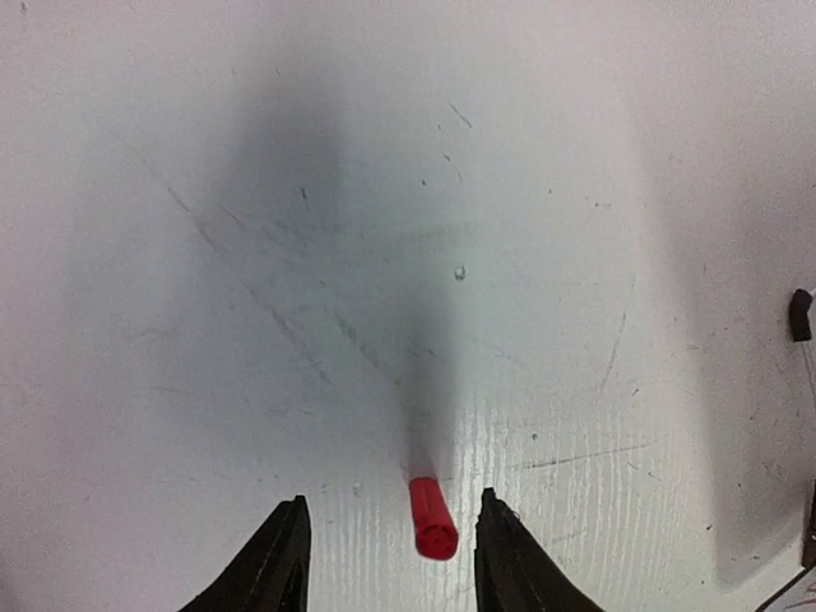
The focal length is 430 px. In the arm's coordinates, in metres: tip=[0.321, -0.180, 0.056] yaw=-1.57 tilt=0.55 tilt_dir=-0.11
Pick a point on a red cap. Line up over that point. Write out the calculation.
Red cap: pixel (431, 517)
Where the gripper would land: (387, 458)
Gap right in the picture ≈ 0.012 m
Gap up in the picture ≈ -0.009 m
Picture right, in the arm's axes = (cos(yaw), sin(yaw)) = (cos(-1.57), sin(-1.57)) = (0.001, -1.000)
Picture up, in the arm's axes = (-sin(yaw), cos(yaw)) = (1.000, 0.001)
Move = gap right × picture right + gap up × picture up = 0.012 × (0.001, -1.000) + (-0.009) × (1.000, 0.001) = (-0.009, -0.012) m
Goal = tip + move = (0.321, -0.180) + (-0.009, -0.012) = (0.312, -0.192) m
Length of the move = √((-0.009)² + (-0.012)²) = 0.015 m
Lined up before moving (within 0.02 m)? 0.015 < 0.02, so yes
